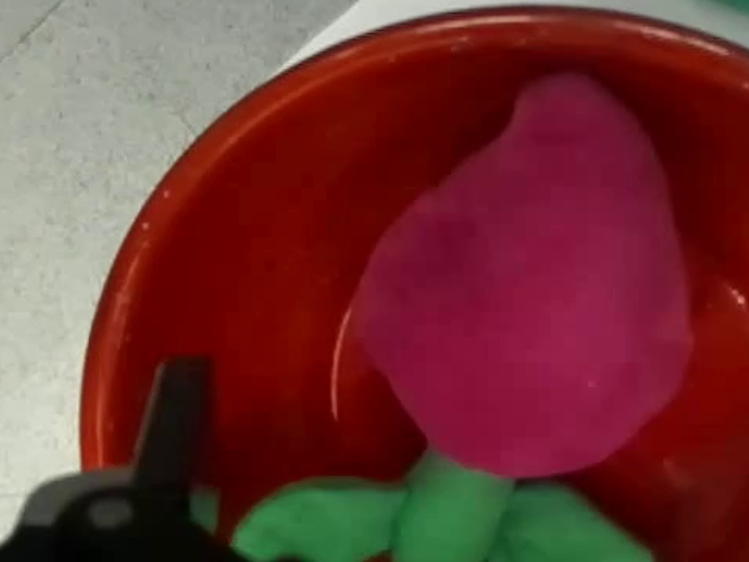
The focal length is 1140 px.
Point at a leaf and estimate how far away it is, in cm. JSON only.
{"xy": [320, 523], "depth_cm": 24.1}
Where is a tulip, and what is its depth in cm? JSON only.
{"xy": [528, 291], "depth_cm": 20.4}
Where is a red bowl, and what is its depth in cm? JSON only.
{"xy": [209, 245], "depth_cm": 22.5}
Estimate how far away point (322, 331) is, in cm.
25.4
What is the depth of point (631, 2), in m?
0.248
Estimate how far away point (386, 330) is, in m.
0.225
